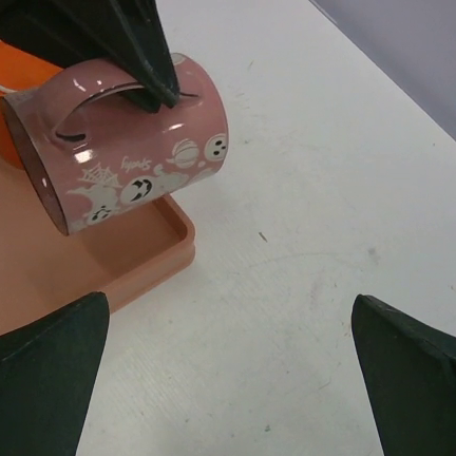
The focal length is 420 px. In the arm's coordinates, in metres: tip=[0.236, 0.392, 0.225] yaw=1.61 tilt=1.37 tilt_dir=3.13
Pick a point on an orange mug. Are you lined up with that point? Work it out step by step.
Orange mug: pixel (2, 69)
Going straight down, the gripper lands at: (168, 399)
Offset right in the image: about -0.155 m
Offset up in the image: about 0.220 m
Image right, in the arm's axes = (cos(yaw), sin(yaw)) = (cos(1.61), sin(1.61)) = (-0.039, 0.999)
Image up, in the arm's axes = (-sin(yaw), cos(yaw)) = (-0.999, -0.039)
Move = offset right * image right + offset up * image up = -0.155 * (-0.039, 0.999) + 0.220 * (-0.999, -0.039) = (-0.214, -0.163) m
Target = tip + move = (0.236, 0.392) + (-0.214, -0.163) = (0.022, 0.229) m
Length of the move = sqrt((-0.214)^2 + (-0.163)^2) = 0.269 m
Lined up (within 0.02 m)? 0.269 >= 0.02, so no
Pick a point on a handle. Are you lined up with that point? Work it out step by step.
Handle: pixel (84, 83)
Going straight down, the gripper lands at: (168, 399)
Offset right in the image: about -0.066 m
Offset up in the image: about 0.097 m
Image right, in the arm's axes = (cos(yaw), sin(yaw)) = (cos(1.61), sin(1.61)) = (-0.039, 0.999)
Image up, in the arm's axes = (-sin(yaw), cos(yaw)) = (-0.999, -0.039)
Move = offset right * image right + offset up * image up = -0.066 * (-0.039, 0.999) + 0.097 * (-0.999, -0.039) = (-0.094, -0.070) m
Target = tip + move = (0.236, 0.392) + (-0.094, -0.070) = (0.142, 0.322) m
Length of the move = sqrt((-0.094)^2 + (-0.070)^2) = 0.117 m
Lined up (within 0.02 m)? 0.117 >= 0.02, so no
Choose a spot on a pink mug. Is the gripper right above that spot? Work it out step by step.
Pink mug: pixel (100, 157)
Going straight down, the gripper lands at: (168, 399)
Offset right in the image: about -0.060 m
Offset up in the image: about 0.092 m
Image right, in the arm's axes = (cos(yaw), sin(yaw)) = (cos(1.61), sin(1.61)) = (-0.039, 0.999)
Image up, in the arm's axes = (-sin(yaw), cos(yaw)) = (-0.999, -0.039)
Move = offset right * image right + offset up * image up = -0.060 * (-0.039, 0.999) + 0.092 * (-0.999, -0.039) = (-0.090, -0.064) m
Target = tip + move = (0.236, 0.392) + (-0.090, -0.064) = (0.146, 0.328) m
Length of the move = sqrt((-0.090)^2 + (-0.064)^2) = 0.110 m
Lined up (within 0.02 m)? 0.110 >= 0.02, so no
